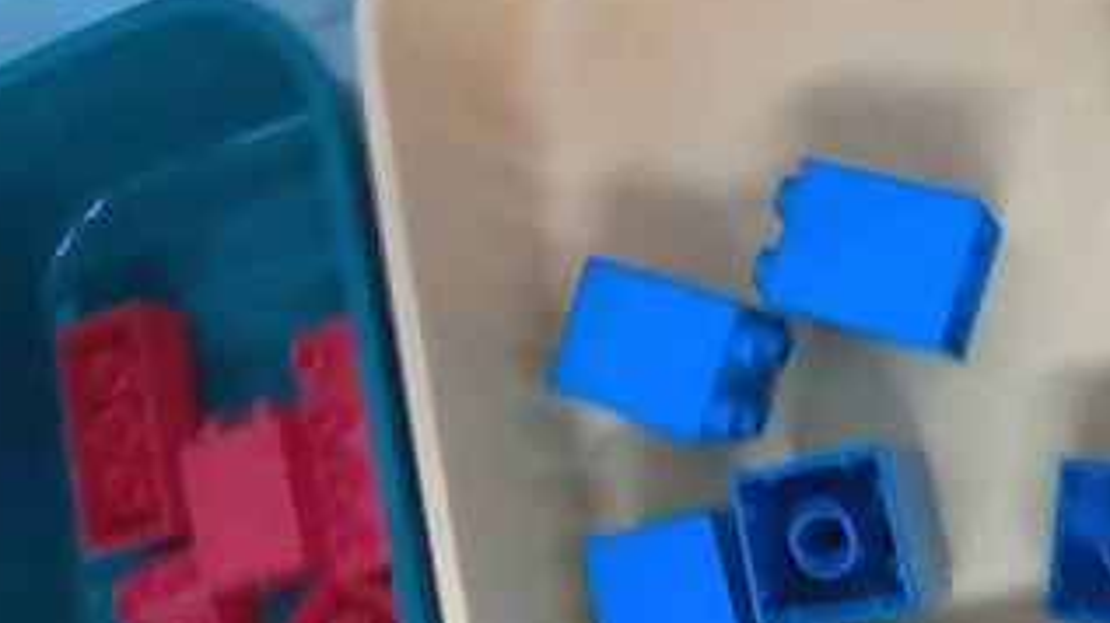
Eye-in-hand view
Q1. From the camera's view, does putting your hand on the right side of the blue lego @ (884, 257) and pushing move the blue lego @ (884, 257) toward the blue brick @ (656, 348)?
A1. yes

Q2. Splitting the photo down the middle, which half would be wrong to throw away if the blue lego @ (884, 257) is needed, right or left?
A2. right

